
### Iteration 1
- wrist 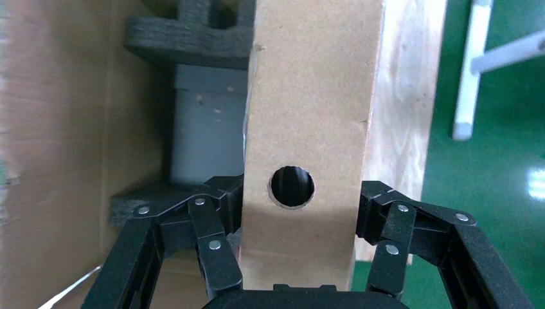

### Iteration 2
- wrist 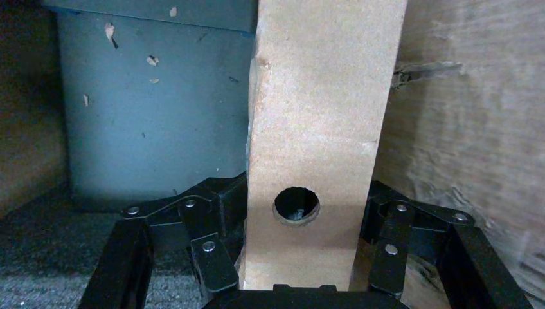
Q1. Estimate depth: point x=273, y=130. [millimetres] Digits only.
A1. 111

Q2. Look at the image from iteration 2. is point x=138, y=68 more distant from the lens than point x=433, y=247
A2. Yes.

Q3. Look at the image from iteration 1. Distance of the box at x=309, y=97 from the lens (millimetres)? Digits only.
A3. 112

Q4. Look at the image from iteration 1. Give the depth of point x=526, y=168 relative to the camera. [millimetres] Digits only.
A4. 784

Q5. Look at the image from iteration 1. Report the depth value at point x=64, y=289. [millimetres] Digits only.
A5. 334

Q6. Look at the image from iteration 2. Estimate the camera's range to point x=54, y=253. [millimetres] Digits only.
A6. 204

